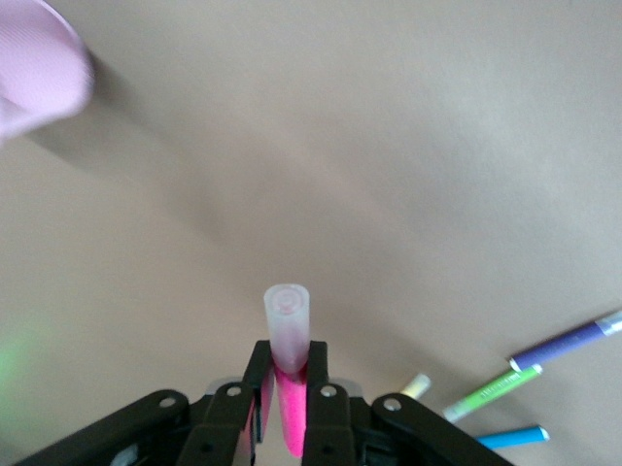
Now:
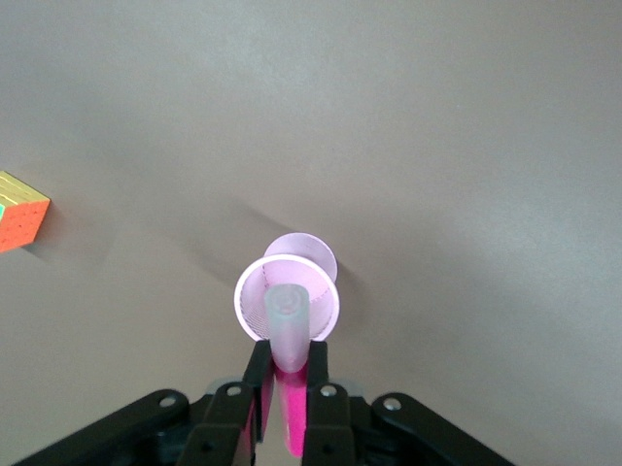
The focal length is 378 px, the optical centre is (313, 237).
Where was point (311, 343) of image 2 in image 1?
on the gripper
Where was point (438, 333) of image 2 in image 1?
[245, 170]
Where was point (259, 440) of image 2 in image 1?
on the gripper
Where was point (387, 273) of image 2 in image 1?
[162, 73]
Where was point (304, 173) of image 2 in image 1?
out of view
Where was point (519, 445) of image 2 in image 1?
[348, 310]
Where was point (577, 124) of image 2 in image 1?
out of view
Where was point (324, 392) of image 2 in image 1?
on the gripper
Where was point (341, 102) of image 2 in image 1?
out of view
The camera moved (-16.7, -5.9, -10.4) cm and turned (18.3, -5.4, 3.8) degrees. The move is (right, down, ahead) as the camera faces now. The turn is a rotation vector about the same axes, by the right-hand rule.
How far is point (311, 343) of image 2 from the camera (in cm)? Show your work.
Same point in image 1: it moves with the camera, so can't triangulate
Depth ≈ 15.6 cm
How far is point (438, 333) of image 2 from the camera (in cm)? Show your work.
Same point in image 1: (245, 170)
Lens distortion: small
Without the rotation = (245, 170) rotated by (-18.3, 5.4, -3.8) degrees = (281, 295)
Disparity in x = 281 − 438 = -157 px
Pixels from centre = 281 − 313 = -32 px
Depth = (focal length × move right − pixels from centre × move ahead) ÷ disparity = (378 × (-16.7) − (-32) × (-10.4)) ÷ (-157) = (-6312.6 − 332.8) ÷ (-157) = -6645.4 ÷ (-157) = 42.3 cm
